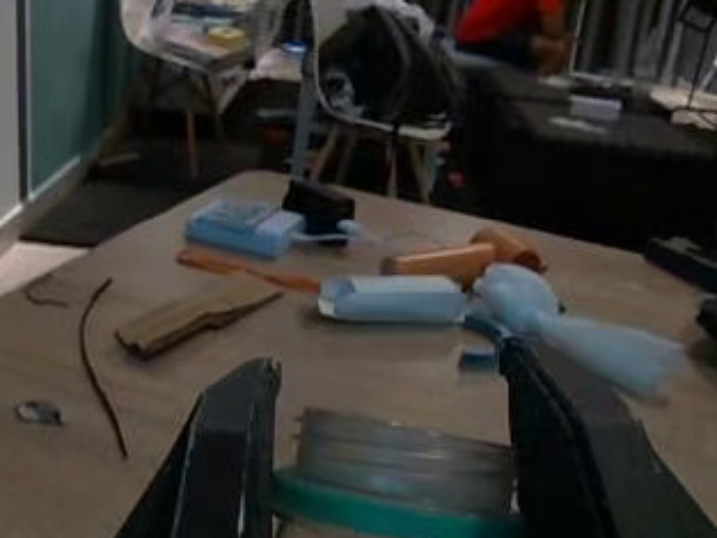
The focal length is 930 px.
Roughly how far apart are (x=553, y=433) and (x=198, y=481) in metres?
0.035

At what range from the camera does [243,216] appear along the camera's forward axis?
73.6cm

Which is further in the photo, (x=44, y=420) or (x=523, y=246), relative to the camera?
(x=523, y=246)

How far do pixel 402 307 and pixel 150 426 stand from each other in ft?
0.689

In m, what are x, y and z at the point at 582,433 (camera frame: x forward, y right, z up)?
(0.087, 0.021, -0.015)

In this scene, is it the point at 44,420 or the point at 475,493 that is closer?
the point at 475,493

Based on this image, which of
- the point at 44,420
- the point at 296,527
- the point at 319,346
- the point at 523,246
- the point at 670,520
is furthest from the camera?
the point at 523,246

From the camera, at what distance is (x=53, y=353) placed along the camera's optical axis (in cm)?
52.4

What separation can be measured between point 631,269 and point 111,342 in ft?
1.477

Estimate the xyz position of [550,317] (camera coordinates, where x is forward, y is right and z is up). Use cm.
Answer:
(61.7, 12.6, -3.2)

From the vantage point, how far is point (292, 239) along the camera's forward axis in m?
0.732

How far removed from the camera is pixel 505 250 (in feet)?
2.287

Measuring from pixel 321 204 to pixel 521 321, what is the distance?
21.2 cm

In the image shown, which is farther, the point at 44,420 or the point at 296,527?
the point at 44,420

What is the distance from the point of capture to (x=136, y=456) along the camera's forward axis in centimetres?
43.5

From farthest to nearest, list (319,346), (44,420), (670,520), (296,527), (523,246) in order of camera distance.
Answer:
(523,246), (319,346), (44,420), (296,527), (670,520)

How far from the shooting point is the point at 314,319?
0.618m

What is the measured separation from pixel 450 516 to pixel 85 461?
364 mm

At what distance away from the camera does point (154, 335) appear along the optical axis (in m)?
0.543

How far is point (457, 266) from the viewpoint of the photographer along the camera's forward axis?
26.80 inches

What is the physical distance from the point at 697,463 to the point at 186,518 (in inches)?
18.44

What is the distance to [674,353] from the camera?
586 millimetres

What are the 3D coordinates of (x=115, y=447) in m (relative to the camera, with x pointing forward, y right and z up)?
(0.442, -0.116, -0.085)
